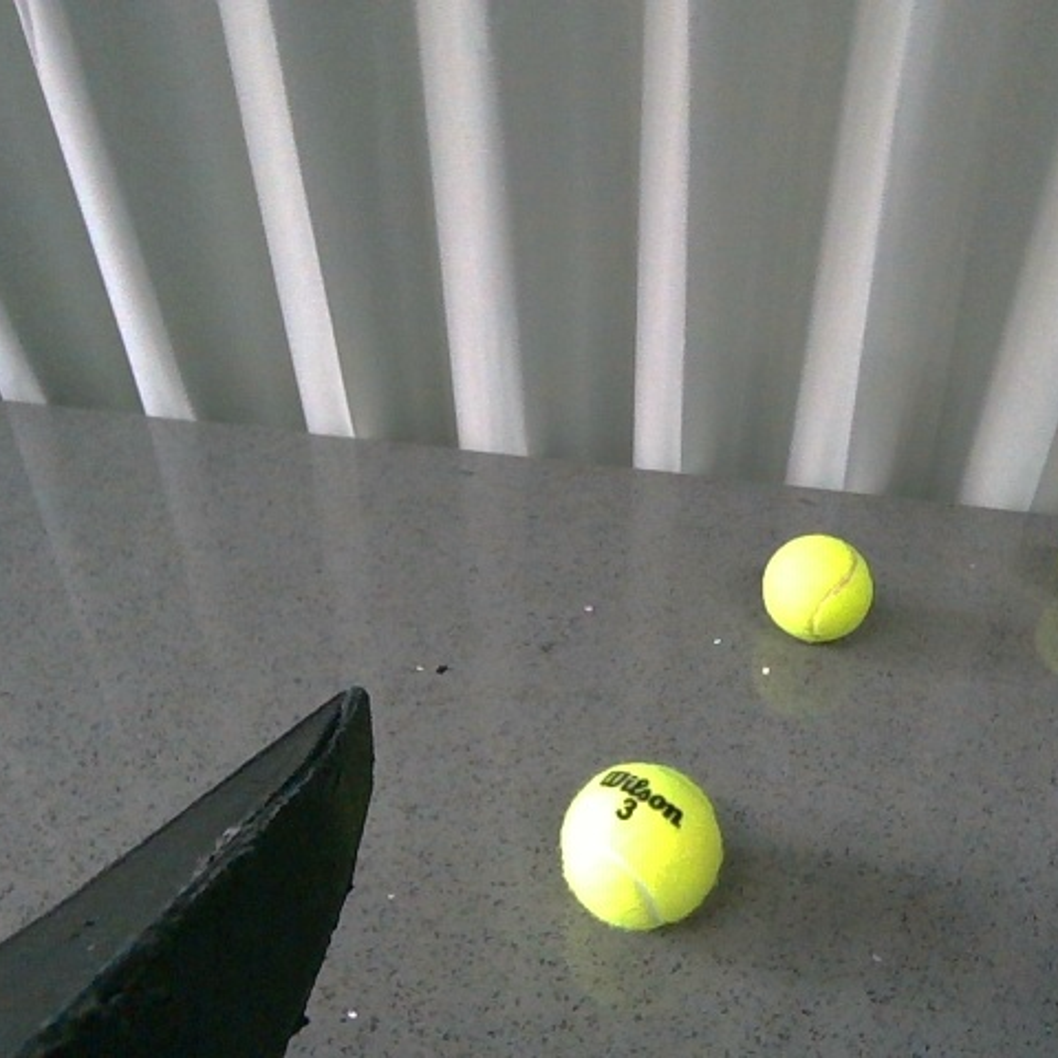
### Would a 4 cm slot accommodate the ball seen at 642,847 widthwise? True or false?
false

